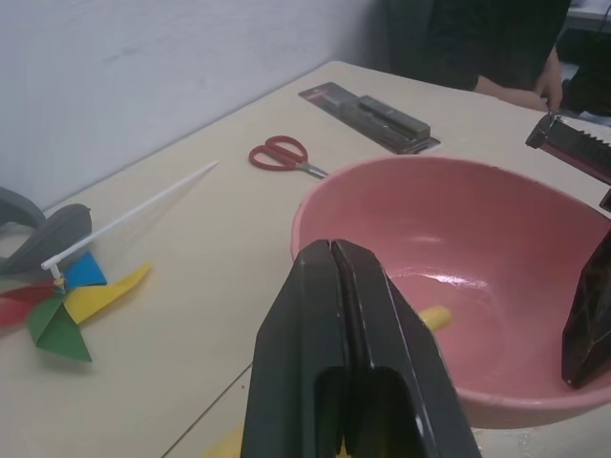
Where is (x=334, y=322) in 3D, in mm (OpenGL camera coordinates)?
(6, -16, -63)

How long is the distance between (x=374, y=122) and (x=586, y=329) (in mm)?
569

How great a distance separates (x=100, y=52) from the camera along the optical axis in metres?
0.52

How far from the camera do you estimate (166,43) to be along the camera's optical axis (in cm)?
58.0

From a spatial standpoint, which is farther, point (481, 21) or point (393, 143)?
point (481, 21)

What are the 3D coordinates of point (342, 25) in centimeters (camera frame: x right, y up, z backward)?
(9.7, 47.6, -86.8)

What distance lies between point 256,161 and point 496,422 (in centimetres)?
51.2

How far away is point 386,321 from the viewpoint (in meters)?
0.06

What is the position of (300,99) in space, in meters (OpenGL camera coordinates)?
(-0.001, 0.264, -0.762)

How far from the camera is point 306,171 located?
559mm

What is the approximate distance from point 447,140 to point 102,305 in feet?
1.79

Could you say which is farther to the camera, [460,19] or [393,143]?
[460,19]

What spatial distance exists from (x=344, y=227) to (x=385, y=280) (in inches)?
5.65

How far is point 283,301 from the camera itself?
0.07 meters

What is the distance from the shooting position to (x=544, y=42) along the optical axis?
0.88m

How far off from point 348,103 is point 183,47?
0.31 meters

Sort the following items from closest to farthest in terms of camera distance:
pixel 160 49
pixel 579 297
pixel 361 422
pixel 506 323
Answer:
pixel 361 422, pixel 579 297, pixel 506 323, pixel 160 49

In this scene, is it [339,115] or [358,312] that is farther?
[339,115]

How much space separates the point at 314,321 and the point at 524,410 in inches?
3.23

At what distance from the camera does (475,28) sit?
857 millimetres

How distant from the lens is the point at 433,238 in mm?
232

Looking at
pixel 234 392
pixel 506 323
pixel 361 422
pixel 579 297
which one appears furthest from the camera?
pixel 234 392

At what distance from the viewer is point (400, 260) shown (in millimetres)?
228
